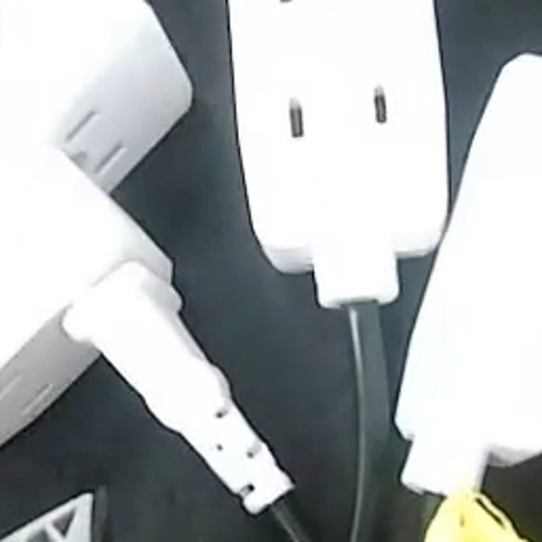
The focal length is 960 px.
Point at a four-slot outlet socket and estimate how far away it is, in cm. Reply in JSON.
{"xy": [338, 79], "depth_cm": 14.0}
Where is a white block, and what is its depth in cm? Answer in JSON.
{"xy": [540, 281], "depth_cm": 11.7}
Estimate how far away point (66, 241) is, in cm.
13.6
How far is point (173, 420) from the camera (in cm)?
13.8
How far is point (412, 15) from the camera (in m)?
0.139
